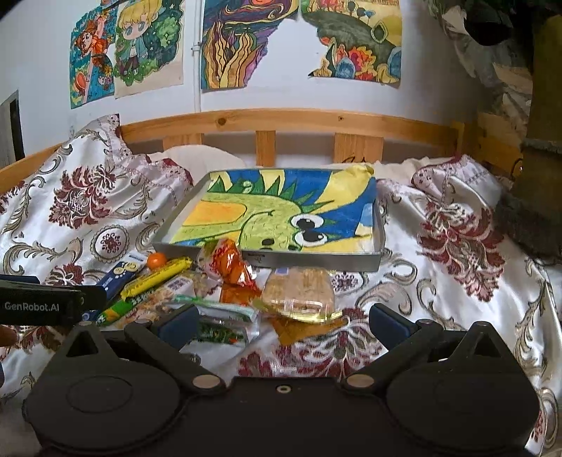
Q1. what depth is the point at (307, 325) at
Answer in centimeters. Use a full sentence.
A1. The point at (307, 325) is at a depth of 22.7 centimeters.

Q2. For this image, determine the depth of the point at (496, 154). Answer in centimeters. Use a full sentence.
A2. The range from the camera to the point at (496, 154) is 42.3 centimeters.

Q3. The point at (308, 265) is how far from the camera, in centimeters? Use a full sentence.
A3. The range from the camera to the point at (308, 265) is 34.6 centimeters.

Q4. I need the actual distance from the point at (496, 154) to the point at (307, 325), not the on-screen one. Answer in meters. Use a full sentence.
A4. The direct distance between the point at (496, 154) and the point at (307, 325) works out to 0.570 meters.

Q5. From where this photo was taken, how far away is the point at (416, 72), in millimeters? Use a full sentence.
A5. The point at (416, 72) lies at roughly 512 millimeters from the camera.

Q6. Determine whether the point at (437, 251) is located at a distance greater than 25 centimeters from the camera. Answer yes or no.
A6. Yes.

